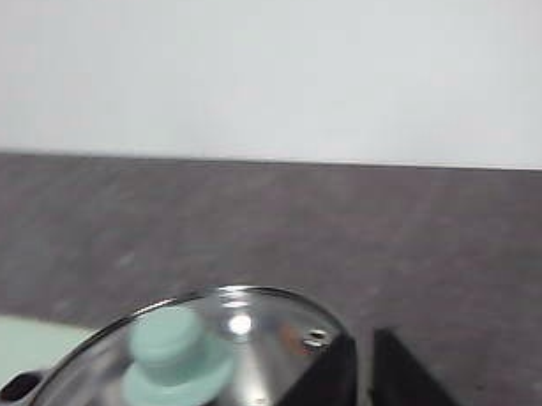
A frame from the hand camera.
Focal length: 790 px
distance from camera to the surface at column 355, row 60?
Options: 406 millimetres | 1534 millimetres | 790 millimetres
790 millimetres
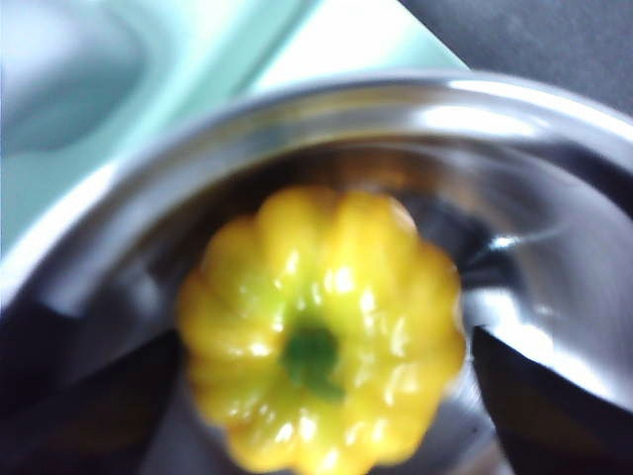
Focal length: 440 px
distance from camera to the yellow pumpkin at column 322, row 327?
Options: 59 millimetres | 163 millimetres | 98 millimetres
98 millimetres
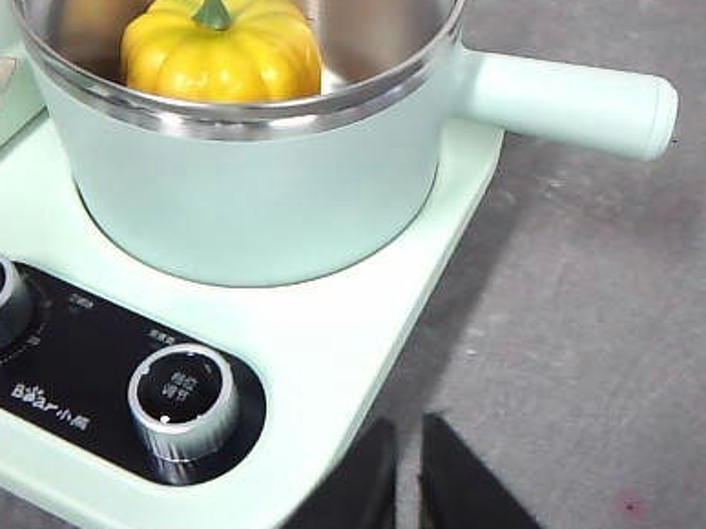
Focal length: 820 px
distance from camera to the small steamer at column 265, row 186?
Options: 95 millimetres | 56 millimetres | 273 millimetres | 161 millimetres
273 millimetres
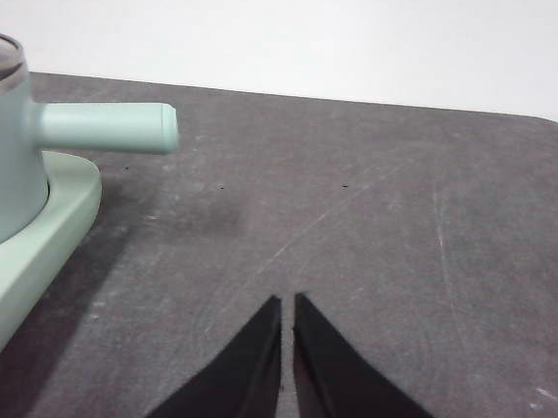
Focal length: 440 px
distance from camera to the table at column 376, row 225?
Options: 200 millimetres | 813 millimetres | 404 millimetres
404 millimetres
